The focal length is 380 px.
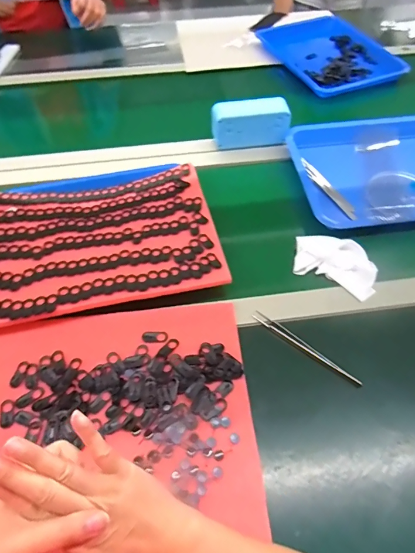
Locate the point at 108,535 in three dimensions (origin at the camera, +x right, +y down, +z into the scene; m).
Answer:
(-0.076, 0.199, 0.294)

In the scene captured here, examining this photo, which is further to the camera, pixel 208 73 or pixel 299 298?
pixel 208 73

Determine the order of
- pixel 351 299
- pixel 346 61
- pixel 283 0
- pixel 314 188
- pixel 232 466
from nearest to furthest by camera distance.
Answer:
pixel 232 466 → pixel 351 299 → pixel 314 188 → pixel 346 61 → pixel 283 0

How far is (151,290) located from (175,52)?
0.802 meters

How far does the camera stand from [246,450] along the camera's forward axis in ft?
1.293

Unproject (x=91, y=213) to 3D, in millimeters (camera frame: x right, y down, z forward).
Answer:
(-185, -101, 611)

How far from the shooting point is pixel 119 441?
40.6cm

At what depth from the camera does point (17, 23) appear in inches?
43.20

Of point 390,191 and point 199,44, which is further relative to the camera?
point 199,44

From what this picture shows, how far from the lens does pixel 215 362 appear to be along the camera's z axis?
1.476 feet

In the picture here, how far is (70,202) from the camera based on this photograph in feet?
2.074

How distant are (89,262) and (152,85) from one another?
64.1 cm

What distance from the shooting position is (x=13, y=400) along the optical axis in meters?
0.436

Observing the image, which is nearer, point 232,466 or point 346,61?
point 232,466

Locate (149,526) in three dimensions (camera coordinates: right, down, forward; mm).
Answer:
(-46, 199, 304)

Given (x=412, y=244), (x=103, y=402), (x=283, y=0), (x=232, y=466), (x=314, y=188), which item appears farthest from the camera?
(x=283, y=0)

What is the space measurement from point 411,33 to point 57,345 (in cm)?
138.8

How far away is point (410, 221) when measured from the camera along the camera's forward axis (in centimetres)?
58.8

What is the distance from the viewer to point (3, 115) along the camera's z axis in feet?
2.941

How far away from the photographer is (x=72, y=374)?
449 mm

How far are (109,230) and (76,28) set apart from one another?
2.813 ft

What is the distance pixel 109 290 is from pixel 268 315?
0.208 meters

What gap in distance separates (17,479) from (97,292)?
0.797ft
